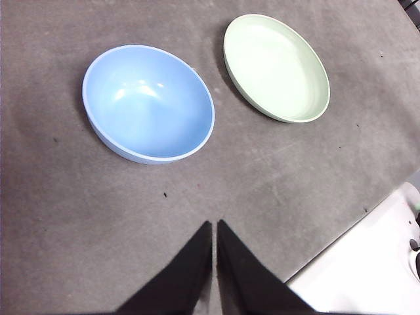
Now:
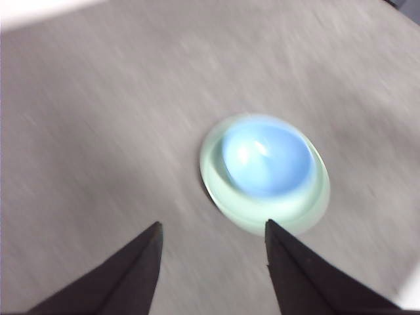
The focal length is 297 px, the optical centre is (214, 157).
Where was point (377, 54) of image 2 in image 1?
[380, 28]
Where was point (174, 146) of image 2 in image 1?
[196, 16]
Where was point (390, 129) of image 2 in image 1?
[380, 87]
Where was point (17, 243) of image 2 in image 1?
[17, 29]
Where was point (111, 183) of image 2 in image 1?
[129, 20]
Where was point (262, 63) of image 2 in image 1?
out of view
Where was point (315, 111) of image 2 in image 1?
[325, 47]
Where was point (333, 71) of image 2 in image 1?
[345, 24]
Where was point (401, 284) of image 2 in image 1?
[369, 201]
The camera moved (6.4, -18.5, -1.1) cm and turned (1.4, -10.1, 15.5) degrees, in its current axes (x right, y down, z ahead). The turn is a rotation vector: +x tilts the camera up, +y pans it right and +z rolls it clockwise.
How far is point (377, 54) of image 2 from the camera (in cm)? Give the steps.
Same point in image 1: (380, 28)
Lens distortion: small
With the camera's turn undone = (380, 28) rotated by (-1.4, 10.1, -15.5) degrees = (407, -28)
Shift in y = -28 - 54 = -82 px
Pixels from centre = -28 - 157 = -185 px
Depth = (focal length · move down - pixels from centre · move ahead) / shift = (297 · (-18.5) - (-185) · (-1.1)) / (-82) = (-5494.5 - 203.5) / (-82) = -5698 / (-82) = 69.5 cm
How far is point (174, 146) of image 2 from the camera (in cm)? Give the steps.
Same point in image 1: (196, 16)
Lens distortion: small
With the camera's turn undone = (196, 16) rotated by (-1.4, 10.1, -15.5) degrees = (212, 28)
Shift in y = 28 - 146 = -118 px
Pixels from centre = 28 - 157 = -129 px
Depth = (focal length · move down - pixels from centre · move ahead) / shift = (297 · (-18.5) - (-129) · (-1.1)) / (-118) = (-5494.5 - 141.9) / (-118) = -5636.4 / (-118) = 47.8 cm
